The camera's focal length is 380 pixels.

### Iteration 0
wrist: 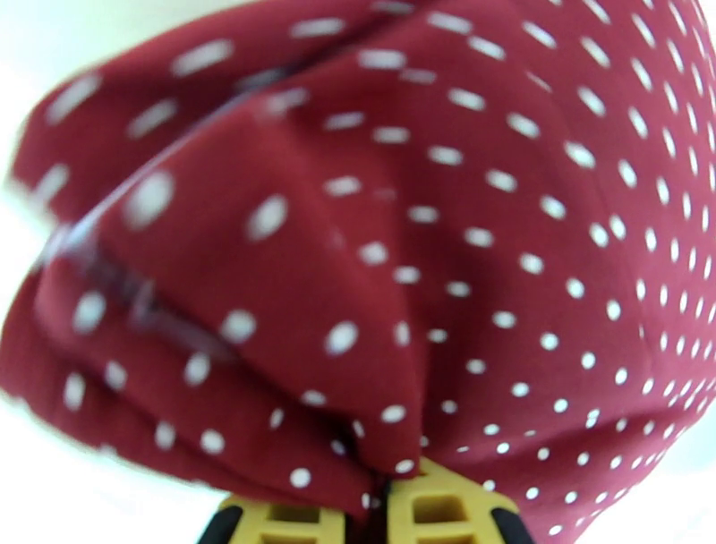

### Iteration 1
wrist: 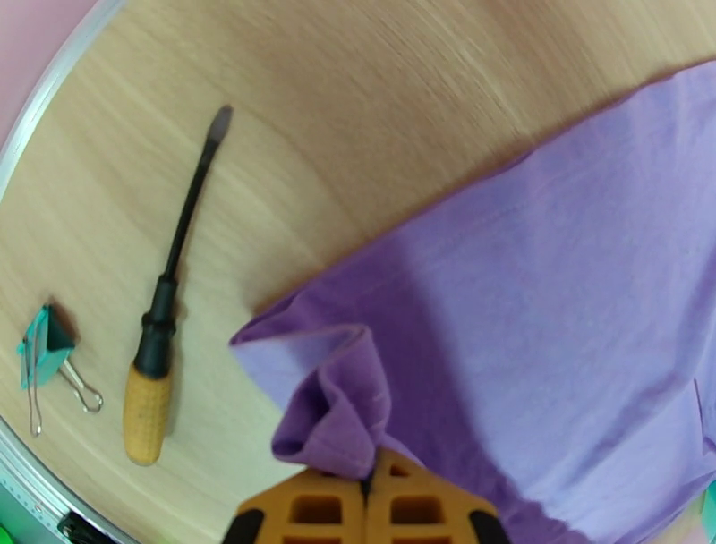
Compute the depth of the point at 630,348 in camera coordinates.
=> 16.4 centimetres.
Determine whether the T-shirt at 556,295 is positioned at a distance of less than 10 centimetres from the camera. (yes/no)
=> No.
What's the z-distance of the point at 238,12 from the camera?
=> 10.4 centimetres.
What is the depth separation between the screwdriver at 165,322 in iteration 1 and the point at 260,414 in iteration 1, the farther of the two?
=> 2.8 centimetres.
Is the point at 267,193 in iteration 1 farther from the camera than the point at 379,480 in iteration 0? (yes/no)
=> Yes.
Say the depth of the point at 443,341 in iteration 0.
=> 8.9 centimetres.
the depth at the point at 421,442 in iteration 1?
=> 16.8 centimetres.
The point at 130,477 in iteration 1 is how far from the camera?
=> 17.1 centimetres.
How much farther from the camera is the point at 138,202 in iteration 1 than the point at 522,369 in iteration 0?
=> 3.3 centimetres.
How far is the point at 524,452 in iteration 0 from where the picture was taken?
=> 10.5 centimetres.
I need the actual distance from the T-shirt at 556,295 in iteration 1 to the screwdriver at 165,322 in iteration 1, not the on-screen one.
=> 16.3 centimetres.
